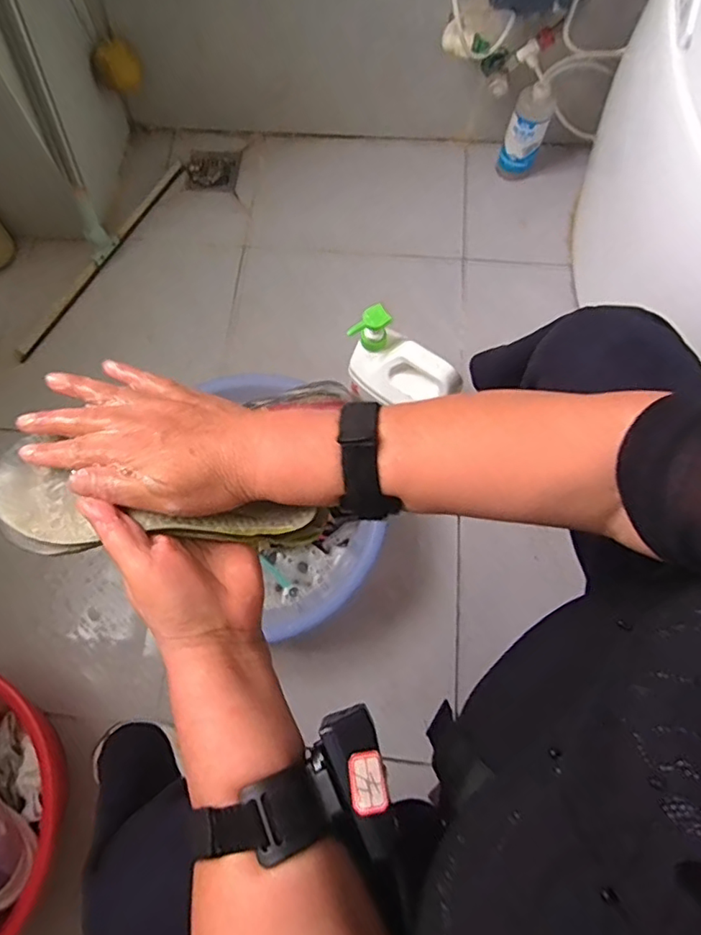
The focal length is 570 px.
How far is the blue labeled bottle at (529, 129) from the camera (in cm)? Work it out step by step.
Edge pixels: (544, 81), (507, 178)
Physical size: about 18.4 cm
Size in pixels = sqrt((544 - 507)^2 + (178 - 81)^2) = 104 px
Distance = focal length * physical size / size in pixels = 570 * 18.4 / 104 = 100.8 cm
